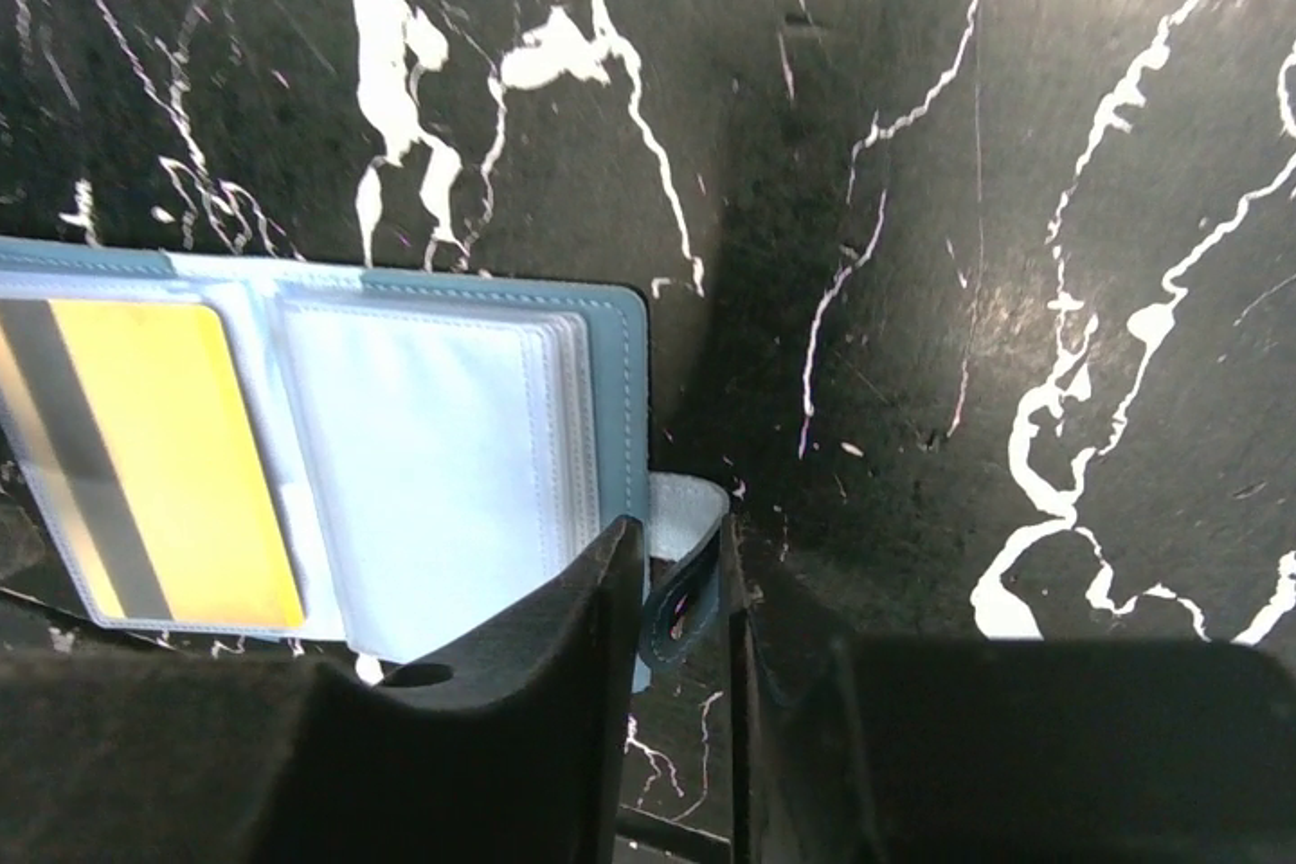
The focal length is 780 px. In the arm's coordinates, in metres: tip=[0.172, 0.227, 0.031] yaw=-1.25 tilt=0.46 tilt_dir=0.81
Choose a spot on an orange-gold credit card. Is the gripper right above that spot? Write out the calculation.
Orange-gold credit card: pixel (114, 382)
Spot straight below the gripper: (699, 482)
Gap right in the image ~ -0.128 m
Gap up in the image ~ 0.017 m
Image right, in the arm's axes = (cos(yaw), sin(yaw)) = (cos(-1.25), sin(-1.25)) = (0.315, -0.949)
Image up, in the arm's axes = (-sin(yaw), cos(yaw)) = (0.949, 0.315)
Move = gap right * image right + gap up * image up = -0.128 * (0.315, -0.949) + 0.017 * (0.949, 0.315) = (-0.024, 0.127) m
New position = tip + move = (0.172, 0.227) + (-0.024, 0.127) = (0.148, 0.354) m
Length of the move = sqrt((-0.024)**2 + 0.127**2) = 0.129 m
Lined up (within 0.02 m)? 0.129 >= 0.02, so no
